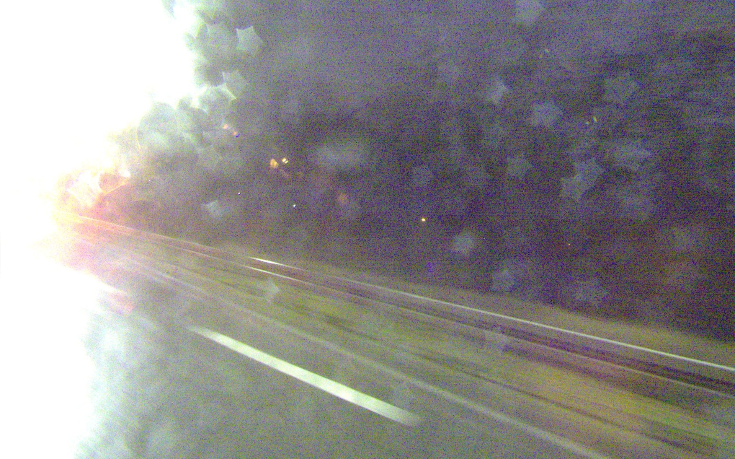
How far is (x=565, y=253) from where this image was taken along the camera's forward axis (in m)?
13.4

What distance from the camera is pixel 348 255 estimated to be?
780 inches

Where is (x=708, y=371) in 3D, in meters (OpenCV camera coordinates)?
(5.70, 2.14, 6.35)

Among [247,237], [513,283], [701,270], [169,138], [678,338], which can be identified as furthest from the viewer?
[169,138]

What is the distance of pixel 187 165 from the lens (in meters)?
24.7

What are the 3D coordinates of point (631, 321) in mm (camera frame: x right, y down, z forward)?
(7410, 2239, 10693)

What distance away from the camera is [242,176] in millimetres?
20905

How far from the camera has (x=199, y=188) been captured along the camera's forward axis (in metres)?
22.7

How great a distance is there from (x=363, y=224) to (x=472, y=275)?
7168mm

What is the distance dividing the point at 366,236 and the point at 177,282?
1364cm

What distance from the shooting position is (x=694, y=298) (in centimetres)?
979

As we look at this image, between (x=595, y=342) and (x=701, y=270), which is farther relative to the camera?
(x=701, y=270)

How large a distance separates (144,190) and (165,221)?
7108 millimetres

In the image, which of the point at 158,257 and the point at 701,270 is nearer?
the point at 701,270

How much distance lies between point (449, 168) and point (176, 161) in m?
23.2

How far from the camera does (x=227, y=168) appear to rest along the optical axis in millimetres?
10772

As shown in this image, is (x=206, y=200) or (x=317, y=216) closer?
(x=317, y=216)

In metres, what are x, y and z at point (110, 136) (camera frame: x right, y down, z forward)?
(-12.40, -4.75, 18.07)

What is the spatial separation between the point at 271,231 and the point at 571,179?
17.2 m

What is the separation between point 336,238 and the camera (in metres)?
21.6

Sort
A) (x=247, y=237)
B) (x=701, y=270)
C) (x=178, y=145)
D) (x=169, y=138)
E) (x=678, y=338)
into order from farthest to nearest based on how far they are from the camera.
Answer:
(x=169, y=138), (x=178, y=145), (x=247, y=237), (x=701, y=270), (x=678, y=338)

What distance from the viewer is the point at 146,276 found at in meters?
9.55

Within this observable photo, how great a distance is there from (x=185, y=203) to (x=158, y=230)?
12.5 feet
